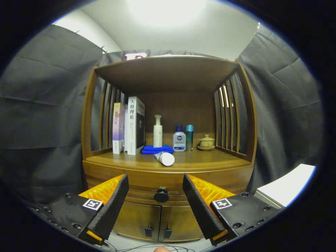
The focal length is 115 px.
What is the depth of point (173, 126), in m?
0.62
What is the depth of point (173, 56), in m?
0.30
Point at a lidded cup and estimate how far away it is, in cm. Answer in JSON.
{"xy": [206, 142], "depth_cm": 50.1}
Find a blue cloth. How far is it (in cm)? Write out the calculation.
Position in the image: (157, 149)
Opposite edges: (142, 150), (173, 150)
Apparent size = 173 − 142 = 31 px
Actual size ≈ 13.2 cm
Depth = focal length × actual size ÷ apparent size = 115 × 13.2 ÷ 31 = 49.0 cm
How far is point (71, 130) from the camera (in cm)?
70.6
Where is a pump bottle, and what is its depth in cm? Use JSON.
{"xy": [158, 131], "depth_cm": 52.7}
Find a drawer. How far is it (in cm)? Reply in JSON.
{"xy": [140, 182], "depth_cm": 27.5}
